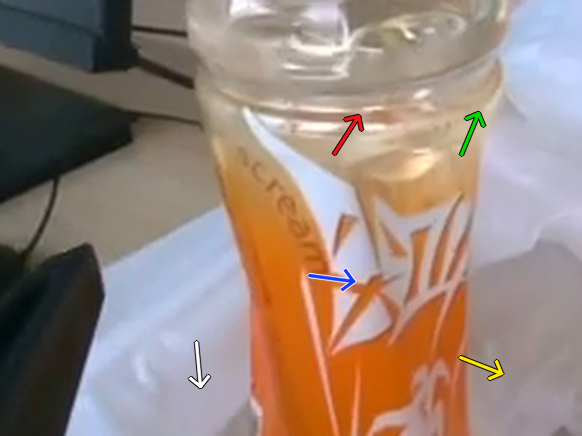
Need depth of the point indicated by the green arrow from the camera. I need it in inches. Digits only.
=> 6.7
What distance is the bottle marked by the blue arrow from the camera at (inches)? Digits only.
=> 7.1
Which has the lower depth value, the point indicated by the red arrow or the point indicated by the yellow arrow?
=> point indicated by the red arrow
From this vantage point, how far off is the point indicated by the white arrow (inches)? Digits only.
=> 10.2
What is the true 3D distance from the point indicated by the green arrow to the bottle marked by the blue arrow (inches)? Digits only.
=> 1.7
